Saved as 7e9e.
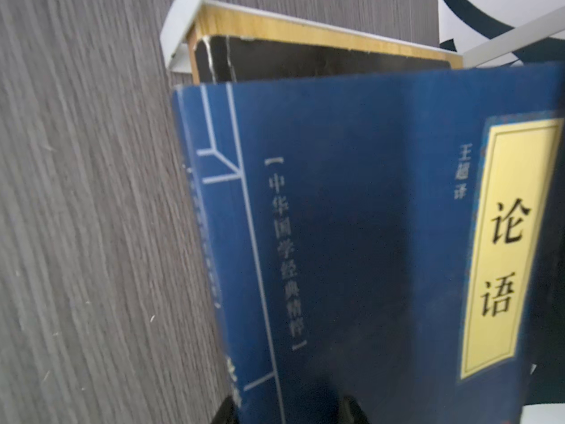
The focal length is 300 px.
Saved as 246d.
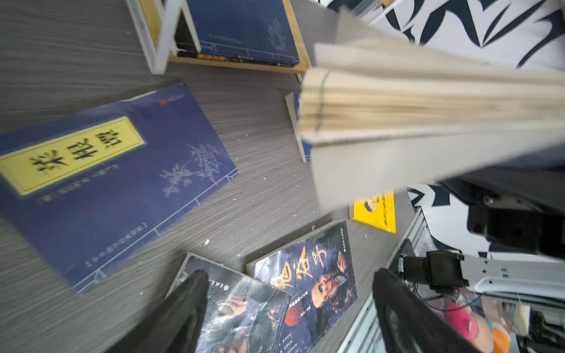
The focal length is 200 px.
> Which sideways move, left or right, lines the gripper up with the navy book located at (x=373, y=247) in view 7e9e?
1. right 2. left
1. right
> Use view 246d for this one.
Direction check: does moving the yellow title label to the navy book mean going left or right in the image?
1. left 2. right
2. right
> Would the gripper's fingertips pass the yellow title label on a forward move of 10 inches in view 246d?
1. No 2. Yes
2. Yes
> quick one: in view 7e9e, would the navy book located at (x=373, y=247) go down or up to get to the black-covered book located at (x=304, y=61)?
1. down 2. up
2. up
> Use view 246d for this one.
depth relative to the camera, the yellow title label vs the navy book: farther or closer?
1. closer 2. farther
1. closer
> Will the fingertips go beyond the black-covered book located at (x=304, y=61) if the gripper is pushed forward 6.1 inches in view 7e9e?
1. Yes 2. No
1. Yes
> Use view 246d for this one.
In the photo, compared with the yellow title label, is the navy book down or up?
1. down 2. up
2. up
